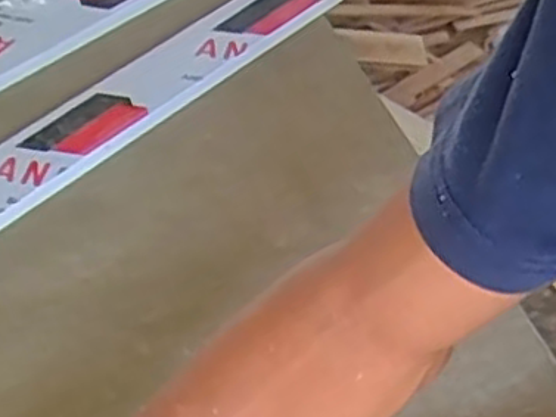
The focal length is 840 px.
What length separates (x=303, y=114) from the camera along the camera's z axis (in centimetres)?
78.9

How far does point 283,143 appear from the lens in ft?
2.515

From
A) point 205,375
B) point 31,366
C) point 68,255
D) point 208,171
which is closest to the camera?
point 205,375

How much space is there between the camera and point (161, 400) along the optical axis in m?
0.396

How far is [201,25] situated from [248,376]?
1.706 ft

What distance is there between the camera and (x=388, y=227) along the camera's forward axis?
1.149ft

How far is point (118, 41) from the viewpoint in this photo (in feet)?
2.842

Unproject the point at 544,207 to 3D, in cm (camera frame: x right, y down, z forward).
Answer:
(8.9, -0.1, 29.9)

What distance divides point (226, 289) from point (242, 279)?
1.5cm

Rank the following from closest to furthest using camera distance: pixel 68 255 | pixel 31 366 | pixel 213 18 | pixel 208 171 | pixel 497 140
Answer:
pixel 497 140, pixel 31 366, pixel 68 255, pixel 208 171, pixel 213 18

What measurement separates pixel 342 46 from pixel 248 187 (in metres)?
0.200

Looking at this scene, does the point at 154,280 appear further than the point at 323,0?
No

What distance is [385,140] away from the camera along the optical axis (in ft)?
2.483

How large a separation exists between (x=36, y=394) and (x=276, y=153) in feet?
0.981

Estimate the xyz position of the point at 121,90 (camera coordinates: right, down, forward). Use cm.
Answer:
(-14.5, -11.0, 77.2)

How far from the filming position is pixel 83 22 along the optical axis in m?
0.836

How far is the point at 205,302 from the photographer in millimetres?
647

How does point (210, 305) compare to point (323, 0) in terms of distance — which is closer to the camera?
point (210, 305)

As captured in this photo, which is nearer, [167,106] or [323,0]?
[167,106]

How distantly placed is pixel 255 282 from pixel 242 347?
0.891 ft

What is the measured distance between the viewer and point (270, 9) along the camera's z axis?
2.777ft

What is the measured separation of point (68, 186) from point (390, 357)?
42.1 cm

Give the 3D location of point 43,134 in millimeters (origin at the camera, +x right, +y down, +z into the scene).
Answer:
(-212, -67, 741)
